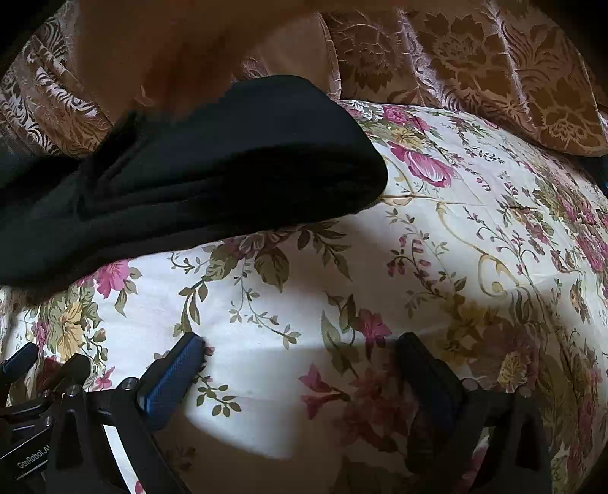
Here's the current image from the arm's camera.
- Depth reading at the surface at [308, 238] in cm? Number only.
= 13.0
- What's the camera depth reading for the spread at pixel [436, 266] in cm? Number only.
= 11.9
- Need depth of the surface at [464, 390] from the camera. Answer in cm. Number only.
= 6.0
- What distance is the surface at [332, 289] from the camera at in cm? Number only.
= 11.2
